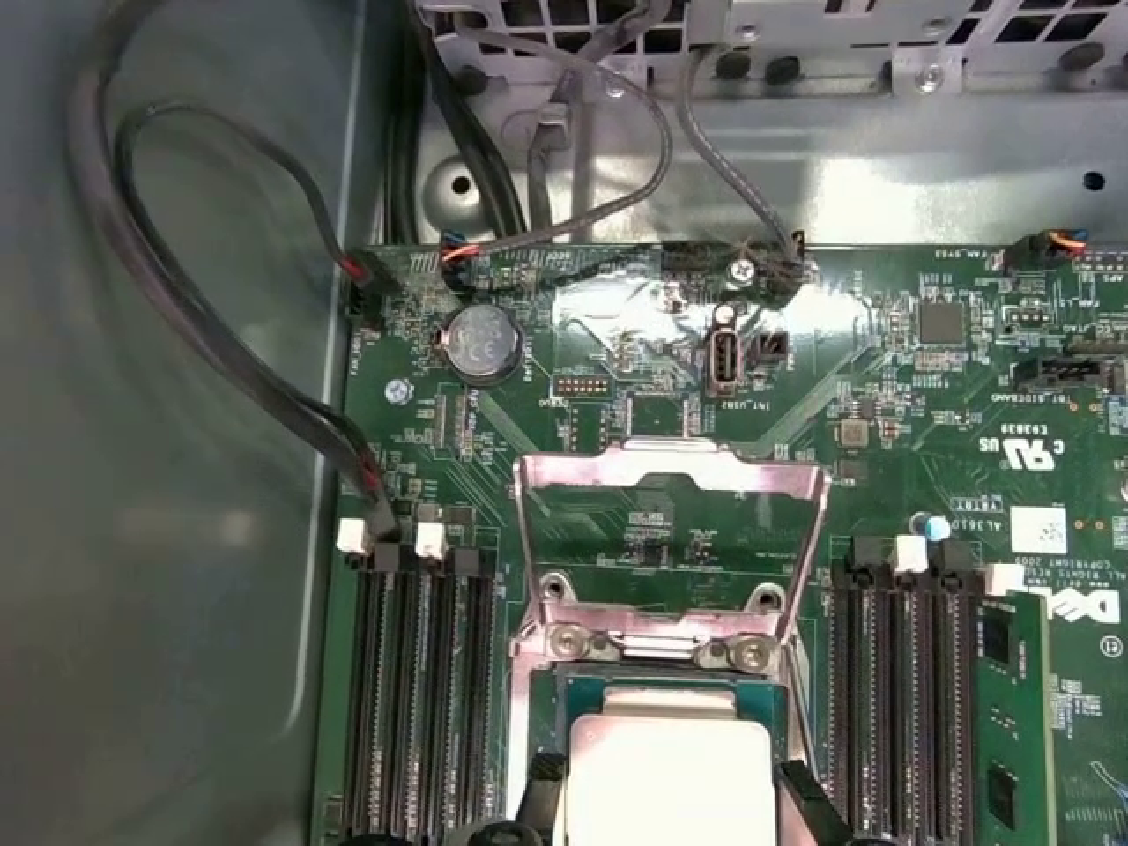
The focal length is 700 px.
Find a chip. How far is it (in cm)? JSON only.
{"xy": [942, 318], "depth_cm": 18.3}
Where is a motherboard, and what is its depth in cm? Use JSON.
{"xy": [926, 388], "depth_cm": 18.2}
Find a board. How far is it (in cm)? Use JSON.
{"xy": [878, 378], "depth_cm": 18.3}
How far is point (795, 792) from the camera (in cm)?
13.6
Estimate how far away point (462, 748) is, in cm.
18.1
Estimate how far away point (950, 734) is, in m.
0.166
